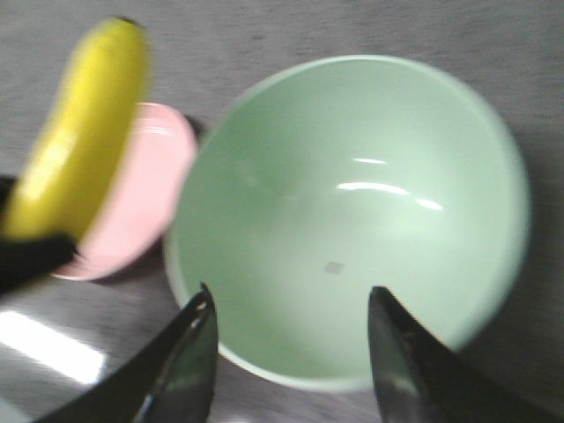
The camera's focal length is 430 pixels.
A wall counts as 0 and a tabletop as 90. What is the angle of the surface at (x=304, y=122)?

18°

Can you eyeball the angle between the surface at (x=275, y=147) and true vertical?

21°

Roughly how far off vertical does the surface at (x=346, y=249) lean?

88°

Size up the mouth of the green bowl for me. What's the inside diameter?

19 cm

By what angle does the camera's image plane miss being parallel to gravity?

52°

